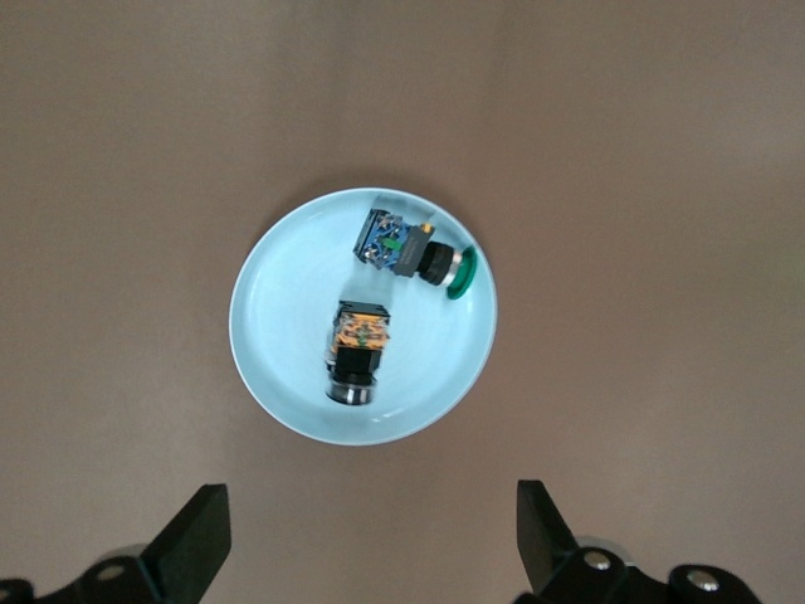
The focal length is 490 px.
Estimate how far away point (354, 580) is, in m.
0.416
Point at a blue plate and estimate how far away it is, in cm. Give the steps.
Position in the image: (294, 277)
Edges: (230, 317), (496, 317)
Size in the image = 496 − 230 = 266 px
Actual size ≈ 18.4 cm
Distance from the camera = focal length × actual size / size in the image = 490 × 18.4 / 266 = 33.9 cm
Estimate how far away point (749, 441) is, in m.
0.487
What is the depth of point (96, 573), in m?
0.102
